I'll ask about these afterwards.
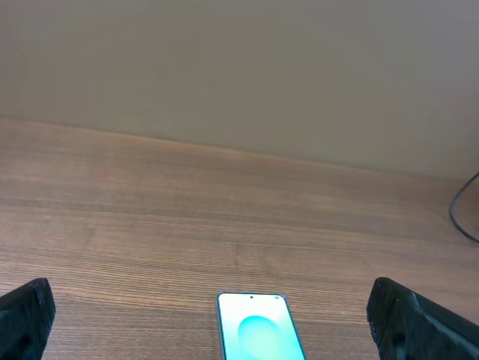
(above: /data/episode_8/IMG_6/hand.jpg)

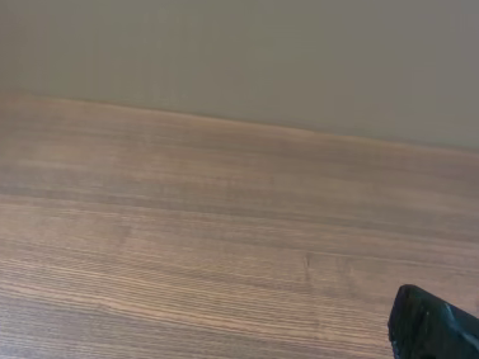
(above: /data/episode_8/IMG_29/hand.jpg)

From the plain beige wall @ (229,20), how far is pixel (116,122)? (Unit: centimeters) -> Roughly 21.0 cm
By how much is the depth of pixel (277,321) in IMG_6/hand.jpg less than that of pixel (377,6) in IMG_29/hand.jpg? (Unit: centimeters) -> 25.2 cm
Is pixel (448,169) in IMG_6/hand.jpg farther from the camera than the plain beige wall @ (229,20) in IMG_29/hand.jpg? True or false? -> True
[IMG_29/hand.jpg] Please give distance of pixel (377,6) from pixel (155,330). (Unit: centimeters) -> Roughly 48.5 cm
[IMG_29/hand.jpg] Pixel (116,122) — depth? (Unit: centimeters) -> Roughly 56.2 cm
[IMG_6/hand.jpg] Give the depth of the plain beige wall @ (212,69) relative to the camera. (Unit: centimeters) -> Roughly 56.5 cm
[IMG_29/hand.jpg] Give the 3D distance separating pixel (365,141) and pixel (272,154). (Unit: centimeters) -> Roughly 16.4 cm
